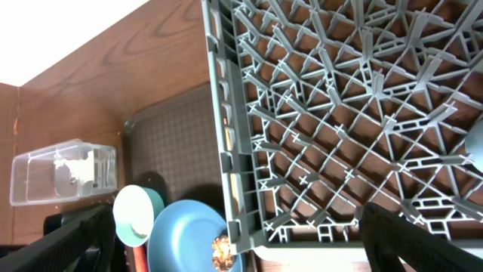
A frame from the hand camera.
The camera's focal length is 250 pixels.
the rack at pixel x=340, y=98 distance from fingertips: 13 inches
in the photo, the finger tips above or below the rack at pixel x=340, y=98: below
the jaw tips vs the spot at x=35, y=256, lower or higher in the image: higher
